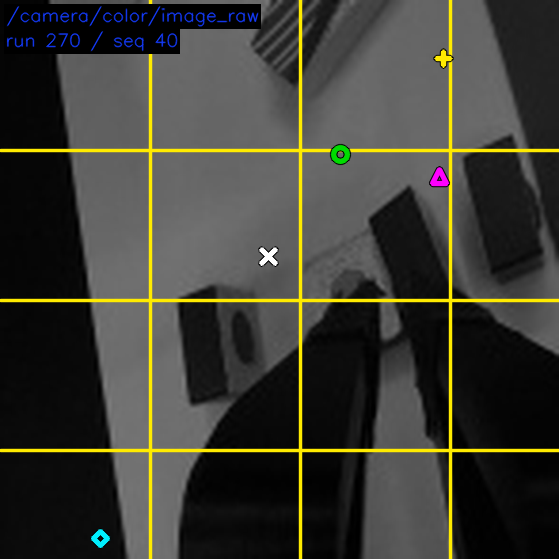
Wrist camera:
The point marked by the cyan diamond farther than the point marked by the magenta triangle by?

About 7.5 cm further away.

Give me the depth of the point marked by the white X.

30.2 cm, roughly.

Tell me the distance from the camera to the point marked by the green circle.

Approximately 28.7 cm.

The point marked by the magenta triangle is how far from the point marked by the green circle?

Approximately 5.0 cm.

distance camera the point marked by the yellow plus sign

Depth: 26.6 cm.

